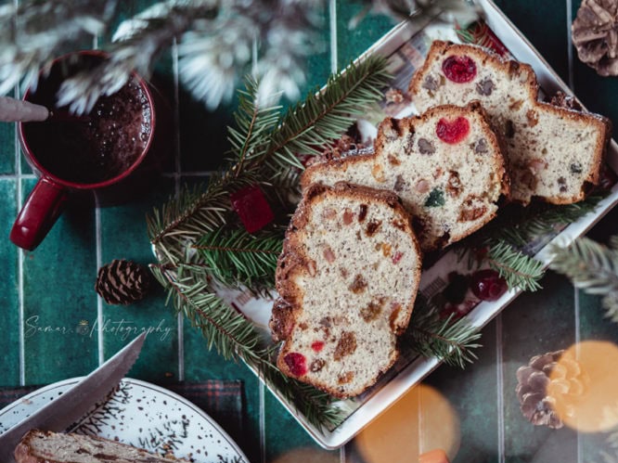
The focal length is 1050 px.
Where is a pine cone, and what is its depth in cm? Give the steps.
Pixel: (549, 388)
Edges: (533, 423), (563, 350)
Span in the image = √((563 - 533)² + (423 - 350)²) = 79 px
Actual span ≈ 4.5 cm
Distance = focal length · actual span / span in the image = 1050 · 4.5 / 79 = 59.8 cm
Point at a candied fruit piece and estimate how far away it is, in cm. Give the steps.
Pixel: (251, 208)
Edges: (240, 189), (263, 226)
Span in the image = √((263 - 240)² + (226 - 189)²) = 44 px
Actual span ≈ 2.3 cm
Distance = focal length · actual span / span in the image = 1050 · 2.3 / 44 = 54.9 cm
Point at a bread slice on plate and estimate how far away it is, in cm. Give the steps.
Pixel: (344, 288)
Edges: (328, 392), (361, 187)
Span in the image = √((361 - 328)² + (392 - 187)²) = 208 px
Actual span ≈ 10.9 cm
Distance = focal length · actual span / span in the image = 1050 · 10.9 / 208 = 55.0 cm
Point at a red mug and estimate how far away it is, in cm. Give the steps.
Pixel: (83, 147)
Edges: (19, 246), (135, 73)
Span in the image = √((135 - 19)² + (246 - 73)²) = 208 px
Actual span ≈ 10.9 cm
Distance = focal length · actual span / span in the image = 1050 · 10.9 / 208 = 55.0 cm
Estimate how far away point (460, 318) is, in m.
0.58
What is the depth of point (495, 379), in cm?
60.9
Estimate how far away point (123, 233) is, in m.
0.61
